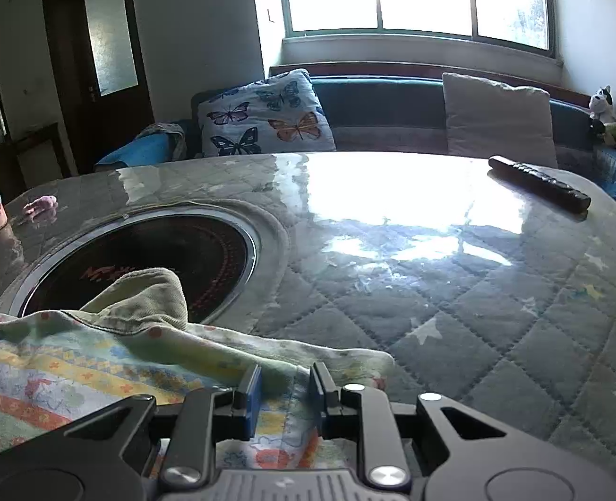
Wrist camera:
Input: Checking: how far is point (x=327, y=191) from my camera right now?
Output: Approx. 407 millimeters
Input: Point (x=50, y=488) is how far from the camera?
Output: Approx. 37 millimeters
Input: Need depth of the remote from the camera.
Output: Approx. 394 millimeters
